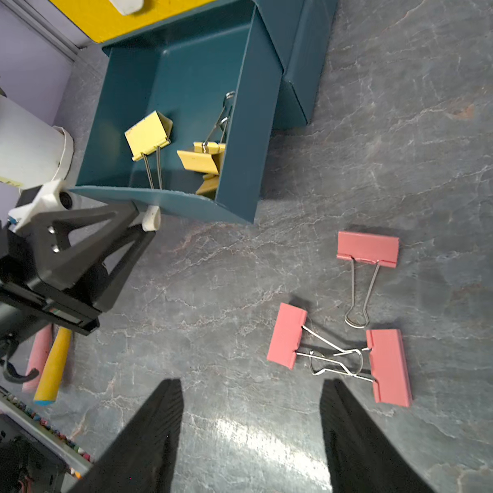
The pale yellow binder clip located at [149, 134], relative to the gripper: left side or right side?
Left.

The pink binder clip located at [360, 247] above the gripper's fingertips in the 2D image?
Yes.

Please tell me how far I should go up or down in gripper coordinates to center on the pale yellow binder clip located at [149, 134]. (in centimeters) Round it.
5 centimeters up.

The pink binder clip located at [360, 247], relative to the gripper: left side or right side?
Right.

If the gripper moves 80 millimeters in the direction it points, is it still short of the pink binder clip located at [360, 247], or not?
Yes.

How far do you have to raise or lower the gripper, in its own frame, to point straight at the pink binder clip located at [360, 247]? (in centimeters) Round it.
3 centimeters down.

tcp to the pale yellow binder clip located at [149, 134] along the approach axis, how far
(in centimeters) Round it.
25 centimeters.

